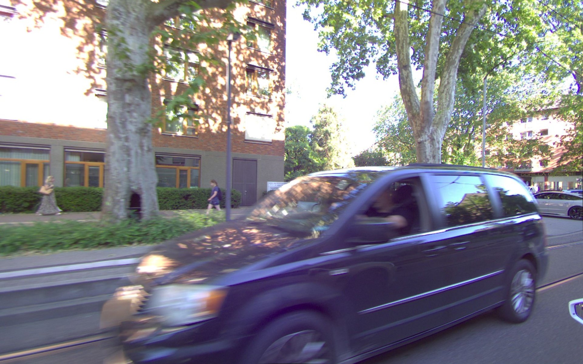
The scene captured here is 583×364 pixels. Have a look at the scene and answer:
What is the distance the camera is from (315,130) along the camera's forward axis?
151 ft

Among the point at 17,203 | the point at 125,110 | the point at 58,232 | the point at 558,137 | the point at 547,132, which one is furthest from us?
the point at 547,132

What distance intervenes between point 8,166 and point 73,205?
4.01m

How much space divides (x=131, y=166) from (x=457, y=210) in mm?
6089

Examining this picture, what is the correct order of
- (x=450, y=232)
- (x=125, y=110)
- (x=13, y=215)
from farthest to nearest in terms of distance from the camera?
(x=13, y=215) → (x=125, y=110) → (x=450, y=232)

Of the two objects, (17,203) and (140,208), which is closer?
(140,208)

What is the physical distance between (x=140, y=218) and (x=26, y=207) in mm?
10715

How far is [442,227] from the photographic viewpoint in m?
3.11

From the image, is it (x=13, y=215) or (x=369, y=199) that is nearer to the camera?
(x=369, y=199)

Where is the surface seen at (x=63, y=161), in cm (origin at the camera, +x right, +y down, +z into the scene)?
(-1148, -110, 1494)

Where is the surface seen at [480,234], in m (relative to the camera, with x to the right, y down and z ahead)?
(1.86, 0.48, 2.97)

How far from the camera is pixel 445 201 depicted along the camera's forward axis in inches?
120

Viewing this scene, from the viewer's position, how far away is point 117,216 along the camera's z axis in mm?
6068

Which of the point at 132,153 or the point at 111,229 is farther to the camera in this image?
the point at 132,153

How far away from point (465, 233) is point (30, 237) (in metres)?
7.12

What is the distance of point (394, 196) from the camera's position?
8.57 feet

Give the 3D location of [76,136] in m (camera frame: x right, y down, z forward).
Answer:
(-10.94, -2.28, 15.02)

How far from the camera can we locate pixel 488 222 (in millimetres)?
3173

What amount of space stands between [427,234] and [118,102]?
6.35 meters

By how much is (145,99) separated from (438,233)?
21.2 feet

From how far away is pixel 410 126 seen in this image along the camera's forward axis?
468 inches

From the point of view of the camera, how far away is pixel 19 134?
13.9 m

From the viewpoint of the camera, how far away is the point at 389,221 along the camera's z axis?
2.40 metres
